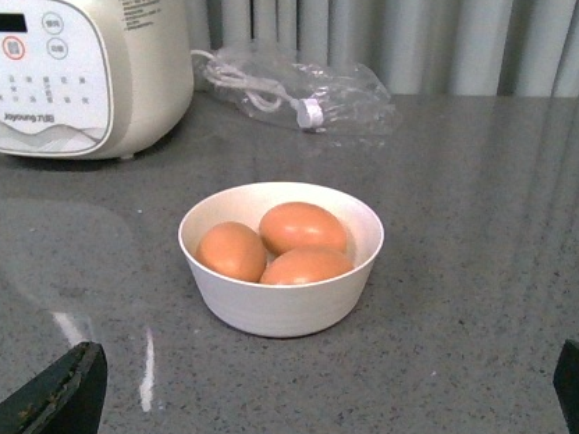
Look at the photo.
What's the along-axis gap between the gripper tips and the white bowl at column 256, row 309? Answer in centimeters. 15.9 centimeters
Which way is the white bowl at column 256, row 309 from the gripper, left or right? left
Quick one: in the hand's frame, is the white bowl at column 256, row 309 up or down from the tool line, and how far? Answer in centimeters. down by 11.3 centimeters
